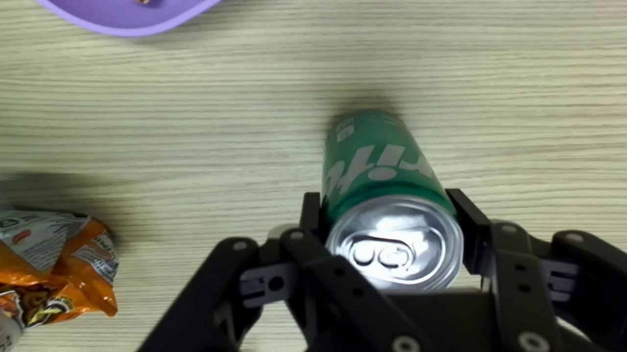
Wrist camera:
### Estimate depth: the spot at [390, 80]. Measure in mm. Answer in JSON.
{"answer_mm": 216}

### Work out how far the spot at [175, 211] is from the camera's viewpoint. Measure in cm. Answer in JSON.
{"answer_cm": 26.1}

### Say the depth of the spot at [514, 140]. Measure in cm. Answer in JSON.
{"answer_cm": 23.2}

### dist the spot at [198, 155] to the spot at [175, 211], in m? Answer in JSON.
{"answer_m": 0.051}

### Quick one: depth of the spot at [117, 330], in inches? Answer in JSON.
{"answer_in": 12.5}

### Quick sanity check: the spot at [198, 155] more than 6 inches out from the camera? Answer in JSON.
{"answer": true}

